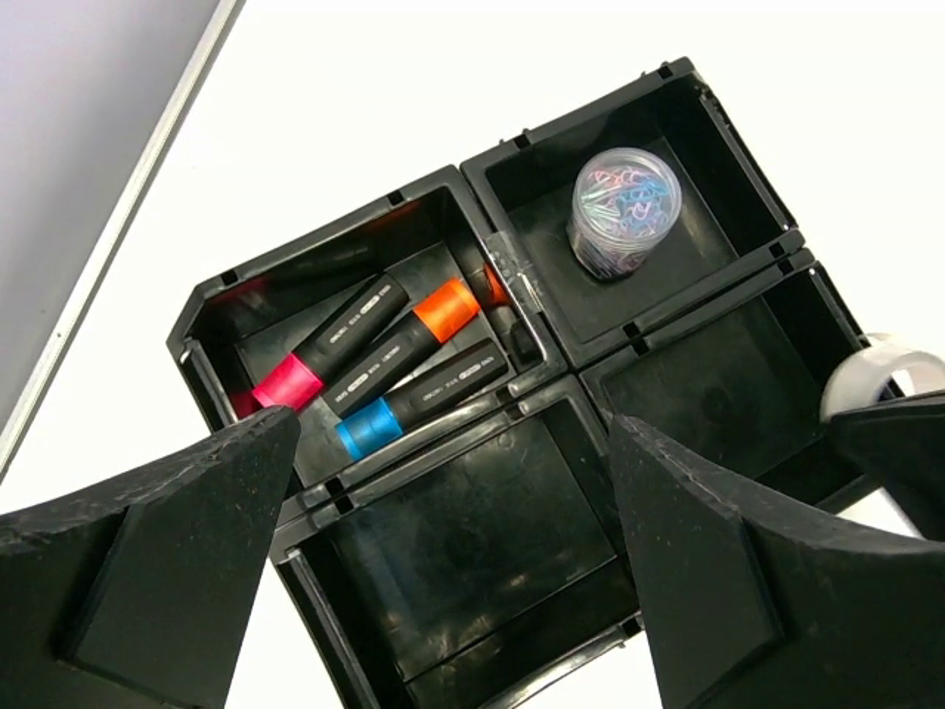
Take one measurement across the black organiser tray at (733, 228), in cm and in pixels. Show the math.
Real size ≈ 11.6 cm
Edge pixels: (580, 109), (688, 304)
Size in pixels = sqrt((688 - 580)^2 + (304 - 109)^2) = 223 px
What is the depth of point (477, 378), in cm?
33.8
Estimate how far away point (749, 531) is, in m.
0.08
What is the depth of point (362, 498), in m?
0.26
